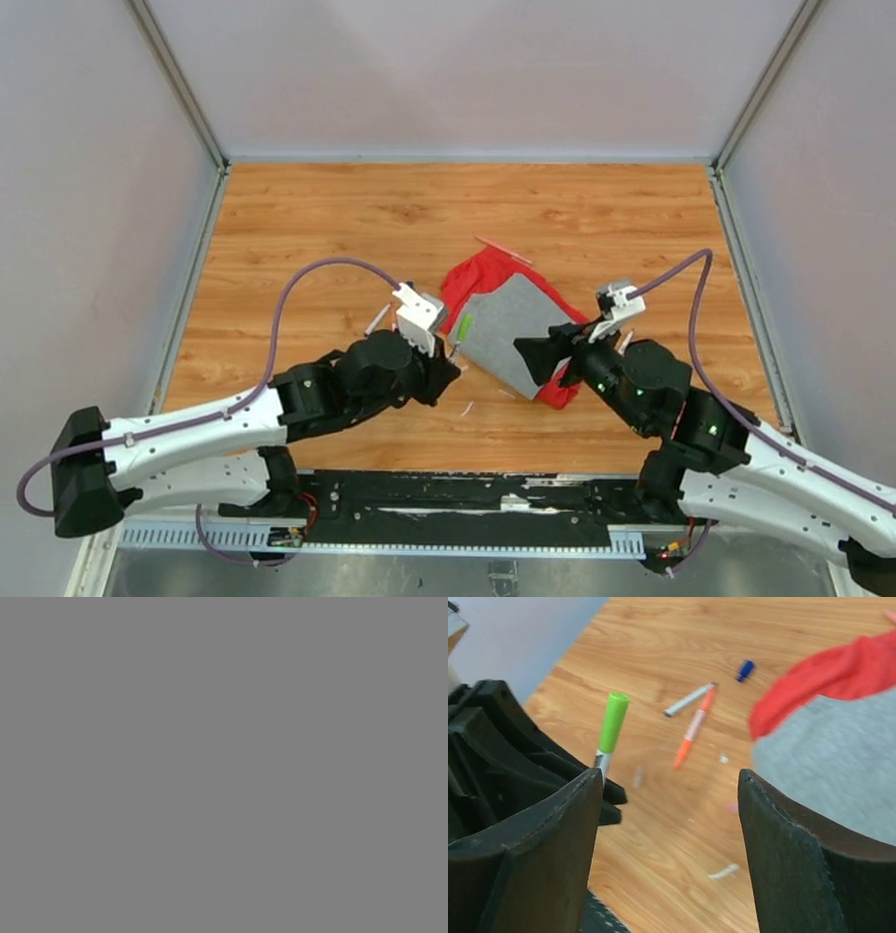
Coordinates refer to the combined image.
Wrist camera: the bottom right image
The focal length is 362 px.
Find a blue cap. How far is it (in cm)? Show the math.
Position in the image: (745, 669)
Opposite edges: (738, 681), (751, 661)
Size in the image = sqrt((751 - 738)**2 + (681 - 661)**2) = 24 px
Physical size ~ 3.4 cm
Depth = focal length * physical size / size in the image = 362 * 3.4 / 24 = 51.3 cm
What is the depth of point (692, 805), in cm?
44.3
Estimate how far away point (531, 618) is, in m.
0.768
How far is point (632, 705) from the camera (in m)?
0.591
